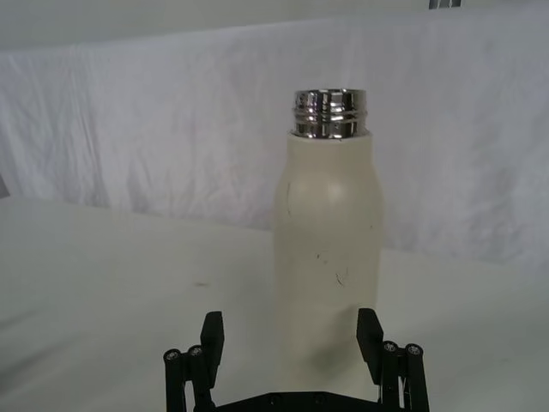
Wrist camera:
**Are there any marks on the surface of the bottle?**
Yes, it has a few small dark scuffs or scratches on its side.

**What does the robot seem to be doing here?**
Reaching to grasp a bottle

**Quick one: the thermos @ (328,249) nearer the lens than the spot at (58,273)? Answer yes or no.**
yes

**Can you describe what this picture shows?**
A cream-colored bottle with a shiny metal threaded neck stands on a white surface in front of a wrinkled pale cloth, with black gripper fingers in the foreground.

